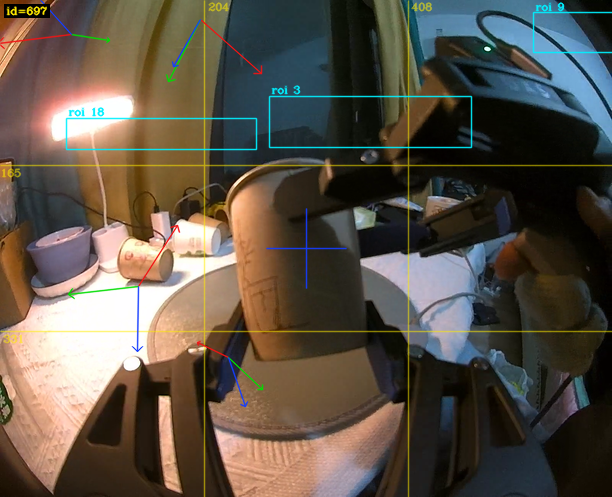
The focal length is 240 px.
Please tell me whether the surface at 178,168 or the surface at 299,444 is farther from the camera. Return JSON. {"answer": "surface at 178,168"}
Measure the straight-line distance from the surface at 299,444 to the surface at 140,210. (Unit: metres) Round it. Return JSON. {"answer_m": 0.54}
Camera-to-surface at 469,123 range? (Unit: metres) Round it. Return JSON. {"answer_m": 0.04}
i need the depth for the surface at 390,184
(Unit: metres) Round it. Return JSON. {"answer_m": 0.07}
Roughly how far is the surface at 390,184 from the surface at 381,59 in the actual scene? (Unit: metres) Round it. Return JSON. {"answer_m": 1.36}
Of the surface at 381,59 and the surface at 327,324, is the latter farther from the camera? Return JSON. {"answer": false}
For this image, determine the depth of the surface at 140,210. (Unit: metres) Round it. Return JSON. {"answer_m": 0.44}
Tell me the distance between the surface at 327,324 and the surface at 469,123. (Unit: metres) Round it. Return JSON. {"answer_m": 0.08}
